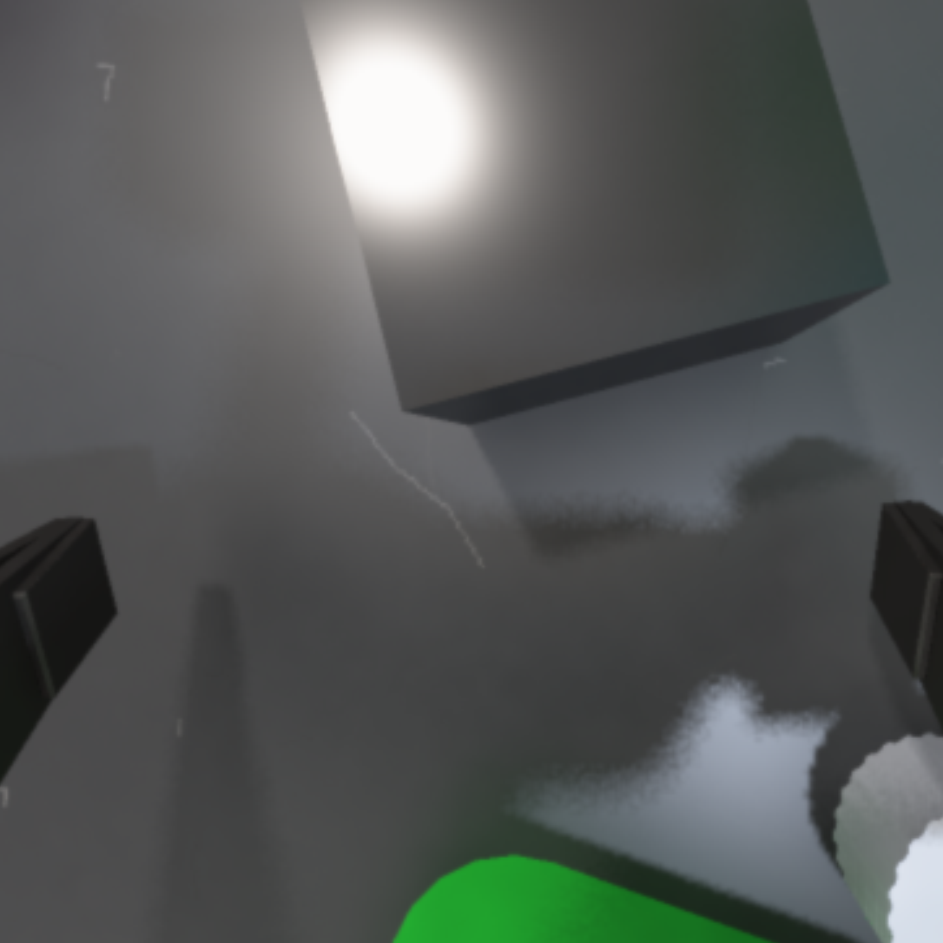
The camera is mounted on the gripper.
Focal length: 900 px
**Question:** In this image, is the cap less than 5.6 centimetres from the tips of the fingers?
**Answer:** no

**Question:** Tell me how far into the scene the block sits, measured from the camera. Answer in a sentence.
**Answer:** The distance between the lens and the block is 9.6 centimetres.

**Question:** Tell me if the tool tip is pointed at the point at 240,587 with no more than 2 centimetres of miss.
**Answer:** no

**Question:** What planar nudge makes the fingers point straight at the block? Answer in a sentence.
**Answer:** For a straight-on approach to the block, shift the end effector 1.2 centimetres to the right and 5.4 centimetres up.

**Question:** Distance from the jaw tips to the point at 240,587 along the approach axis? Answer in a sentence.
**Answer:** The axial distance from the jaws to the point at 240,587 is 2.2 centimetres.

